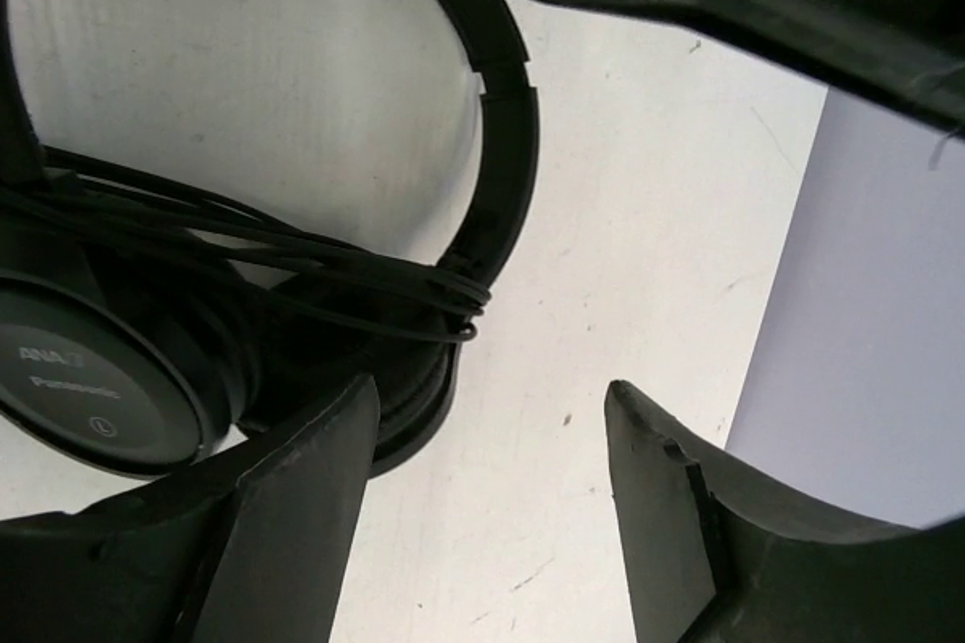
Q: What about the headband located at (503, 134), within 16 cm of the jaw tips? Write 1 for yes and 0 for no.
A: 1
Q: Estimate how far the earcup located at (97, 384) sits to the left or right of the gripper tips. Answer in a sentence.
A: With respect to the gripper tips, the lateral displacement of the earcup located at (97, 384) is 0.086 m to the left.
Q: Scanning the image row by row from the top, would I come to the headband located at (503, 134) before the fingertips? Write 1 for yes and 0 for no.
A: 1.
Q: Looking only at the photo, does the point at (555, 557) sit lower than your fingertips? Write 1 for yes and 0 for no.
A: 1.
